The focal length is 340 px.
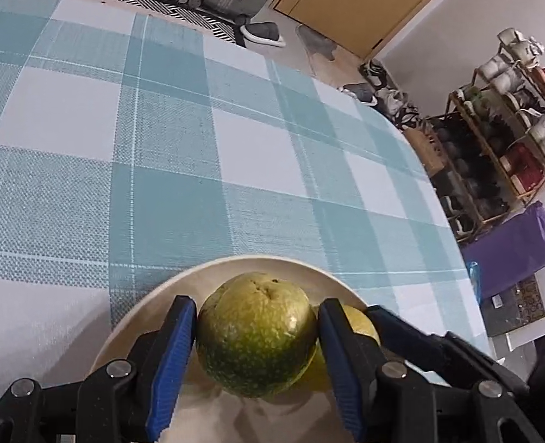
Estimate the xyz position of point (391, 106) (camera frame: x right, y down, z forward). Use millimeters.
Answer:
(635, -607, 1624)

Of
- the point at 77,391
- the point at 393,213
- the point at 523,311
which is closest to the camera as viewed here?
the point at 77,391

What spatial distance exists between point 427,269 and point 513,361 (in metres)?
1.626

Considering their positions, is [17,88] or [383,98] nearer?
[17,88]

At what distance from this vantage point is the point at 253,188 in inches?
8.70

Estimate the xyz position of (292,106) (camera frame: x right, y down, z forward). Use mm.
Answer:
(19, -110, 307)

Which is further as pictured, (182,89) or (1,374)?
(182,89)

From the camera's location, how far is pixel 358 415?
0.223 feet

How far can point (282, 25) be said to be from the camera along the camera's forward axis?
1.563 m

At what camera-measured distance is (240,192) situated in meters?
0.212

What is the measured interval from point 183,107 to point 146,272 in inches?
4.97

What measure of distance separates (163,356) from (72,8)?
283 mm

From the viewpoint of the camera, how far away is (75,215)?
14.1cm

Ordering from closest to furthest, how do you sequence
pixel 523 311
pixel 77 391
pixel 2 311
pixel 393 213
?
pixel 77 391 → pixel 2 311 → pixel 393 213 → pixel 523 311

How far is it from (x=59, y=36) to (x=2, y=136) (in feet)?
0.352

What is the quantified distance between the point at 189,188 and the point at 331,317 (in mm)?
120

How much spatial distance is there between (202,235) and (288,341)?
0.309ft

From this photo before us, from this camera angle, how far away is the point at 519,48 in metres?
1.064

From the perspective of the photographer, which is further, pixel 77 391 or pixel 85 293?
pixel 85 293

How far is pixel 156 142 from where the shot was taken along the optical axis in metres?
0.191

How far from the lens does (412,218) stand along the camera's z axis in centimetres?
34.2

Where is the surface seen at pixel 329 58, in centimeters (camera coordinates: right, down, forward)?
(32.1, -89.1, 167.3)

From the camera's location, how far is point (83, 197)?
14.7cm
